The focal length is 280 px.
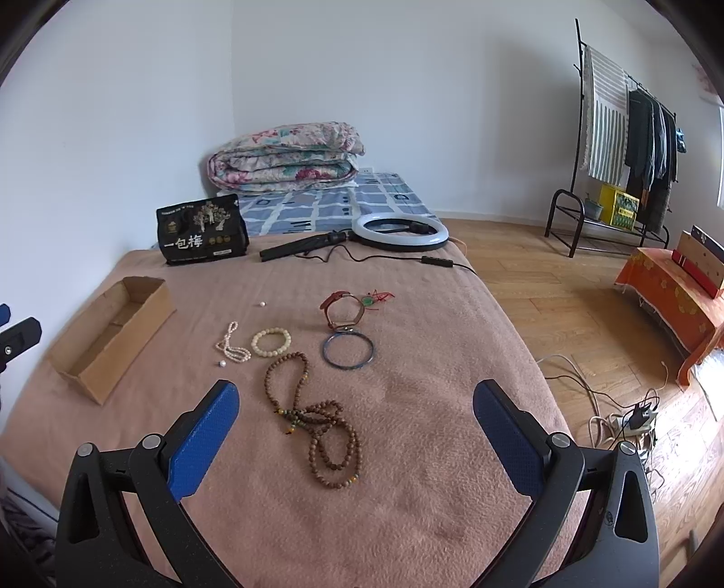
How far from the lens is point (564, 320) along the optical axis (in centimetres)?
89.2

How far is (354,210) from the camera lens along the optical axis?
938 mm

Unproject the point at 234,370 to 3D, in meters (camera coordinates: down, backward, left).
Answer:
(0.094, -0.342, 0.164)

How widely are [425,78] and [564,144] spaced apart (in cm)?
115.3

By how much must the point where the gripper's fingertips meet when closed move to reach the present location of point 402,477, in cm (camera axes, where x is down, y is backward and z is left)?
(13.5, -10.0, -4.4)

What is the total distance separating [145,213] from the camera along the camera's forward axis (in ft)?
2.473

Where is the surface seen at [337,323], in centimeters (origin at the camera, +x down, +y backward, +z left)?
(3.3, -41.6, 2.8)

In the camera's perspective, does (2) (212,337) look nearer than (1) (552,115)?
Yes

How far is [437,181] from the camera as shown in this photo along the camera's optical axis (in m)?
1.643

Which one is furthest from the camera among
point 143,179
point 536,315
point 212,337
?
point 536,315

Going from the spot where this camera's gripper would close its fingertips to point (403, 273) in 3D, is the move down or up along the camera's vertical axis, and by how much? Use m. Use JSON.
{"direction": "up", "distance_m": 0.091}

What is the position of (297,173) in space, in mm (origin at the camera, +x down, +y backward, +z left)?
(-588, -1171, 272)

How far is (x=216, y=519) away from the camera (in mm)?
181

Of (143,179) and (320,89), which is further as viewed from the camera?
(320,89)

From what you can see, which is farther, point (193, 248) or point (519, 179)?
point (519, 179)

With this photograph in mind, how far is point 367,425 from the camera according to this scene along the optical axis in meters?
0.281

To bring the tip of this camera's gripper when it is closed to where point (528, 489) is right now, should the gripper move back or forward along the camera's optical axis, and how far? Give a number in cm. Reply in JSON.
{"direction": "back", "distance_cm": 7.3}

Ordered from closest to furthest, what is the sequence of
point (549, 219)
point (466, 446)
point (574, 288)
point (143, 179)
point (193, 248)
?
1. point (466, 446)
2. point (193, 248)
3. point (143, 179)
4. point (574, 288)
5. point (549, 219)

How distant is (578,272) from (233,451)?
1725 mm

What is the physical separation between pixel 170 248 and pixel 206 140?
2.965ft

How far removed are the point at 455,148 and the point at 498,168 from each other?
0.352m

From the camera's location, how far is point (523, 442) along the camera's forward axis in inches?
2.56

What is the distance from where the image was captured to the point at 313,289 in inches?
19.70

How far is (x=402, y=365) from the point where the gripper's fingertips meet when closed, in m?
0.234

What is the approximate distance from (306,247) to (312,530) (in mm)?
557

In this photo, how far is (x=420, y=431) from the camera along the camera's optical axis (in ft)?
0.888

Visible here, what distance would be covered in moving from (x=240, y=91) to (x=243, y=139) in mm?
603
